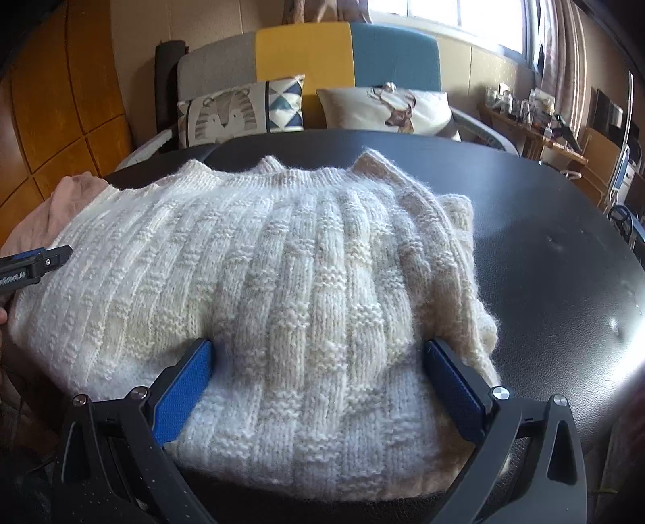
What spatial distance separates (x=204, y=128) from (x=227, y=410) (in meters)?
0.964

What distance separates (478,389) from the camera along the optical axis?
6.5cm

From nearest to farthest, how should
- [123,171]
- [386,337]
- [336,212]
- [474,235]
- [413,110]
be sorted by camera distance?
[386,337] → [336,212] → [474,235] → [123,171] → [413,110]

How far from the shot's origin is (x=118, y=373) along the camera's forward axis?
87 millimetres

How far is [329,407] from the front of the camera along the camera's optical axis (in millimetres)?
85

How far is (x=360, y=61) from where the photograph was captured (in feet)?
2.293

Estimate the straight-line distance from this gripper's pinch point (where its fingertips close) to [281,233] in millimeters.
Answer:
60

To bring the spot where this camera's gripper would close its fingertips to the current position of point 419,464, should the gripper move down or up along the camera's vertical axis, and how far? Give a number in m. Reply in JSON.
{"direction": "down", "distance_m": 0.036}

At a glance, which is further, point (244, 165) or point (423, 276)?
point (244, 165)

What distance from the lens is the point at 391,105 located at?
68.9 cm

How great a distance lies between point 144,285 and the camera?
0.112 m

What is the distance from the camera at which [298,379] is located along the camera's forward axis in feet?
0.299

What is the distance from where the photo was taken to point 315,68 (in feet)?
2.359

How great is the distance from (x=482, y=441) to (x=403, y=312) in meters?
0.069

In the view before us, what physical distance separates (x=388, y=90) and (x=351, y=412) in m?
0.977

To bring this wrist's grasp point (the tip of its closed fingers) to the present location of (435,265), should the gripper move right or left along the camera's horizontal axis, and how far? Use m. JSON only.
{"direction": "right", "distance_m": 0.059}

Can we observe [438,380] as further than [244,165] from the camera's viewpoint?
No

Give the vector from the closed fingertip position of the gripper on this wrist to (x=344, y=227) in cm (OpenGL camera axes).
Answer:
(1.3, 6.0, -1.0)

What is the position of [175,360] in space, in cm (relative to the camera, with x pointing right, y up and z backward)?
(-6.8, -4.3, -9.8)

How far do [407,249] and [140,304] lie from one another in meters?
0.147

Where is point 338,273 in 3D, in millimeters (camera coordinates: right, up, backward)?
(9, -2, -118)

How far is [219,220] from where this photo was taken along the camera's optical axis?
0.481 ft

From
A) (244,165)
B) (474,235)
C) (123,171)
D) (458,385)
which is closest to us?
(458,385)

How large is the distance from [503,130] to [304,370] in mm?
1471

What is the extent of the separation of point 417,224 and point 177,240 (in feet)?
0.484

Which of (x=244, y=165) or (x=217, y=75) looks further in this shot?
(x=217, y=75)

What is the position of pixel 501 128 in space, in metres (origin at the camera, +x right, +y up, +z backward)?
(0.967, 0.743, -0.883)
